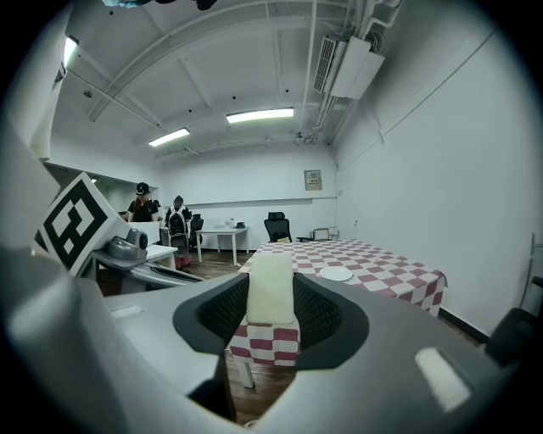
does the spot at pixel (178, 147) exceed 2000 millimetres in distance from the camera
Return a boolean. true
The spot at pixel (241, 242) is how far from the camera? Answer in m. 3.446 metres
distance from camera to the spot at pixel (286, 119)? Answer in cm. 260.0 centimetres
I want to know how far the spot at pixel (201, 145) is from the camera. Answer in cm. 314.0 centimetres
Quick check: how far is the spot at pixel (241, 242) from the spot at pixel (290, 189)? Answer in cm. 197.9 centimetres
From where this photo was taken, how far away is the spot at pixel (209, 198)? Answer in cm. 348.5 centimetres
